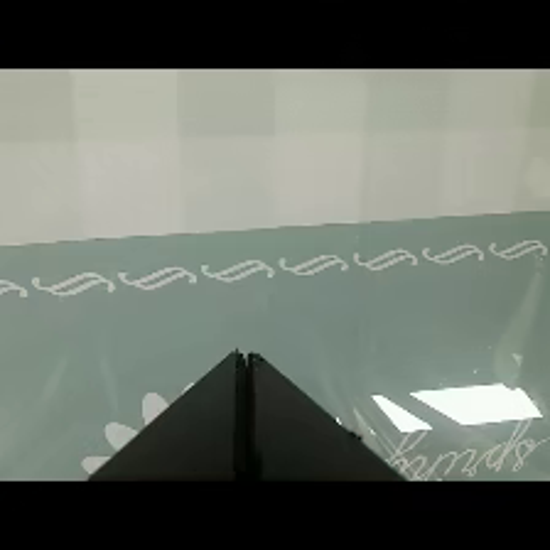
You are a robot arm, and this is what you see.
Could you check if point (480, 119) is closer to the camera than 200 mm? no
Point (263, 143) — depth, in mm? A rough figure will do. 244
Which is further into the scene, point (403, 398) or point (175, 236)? point (403, 398)
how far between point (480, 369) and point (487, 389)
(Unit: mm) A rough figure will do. 14
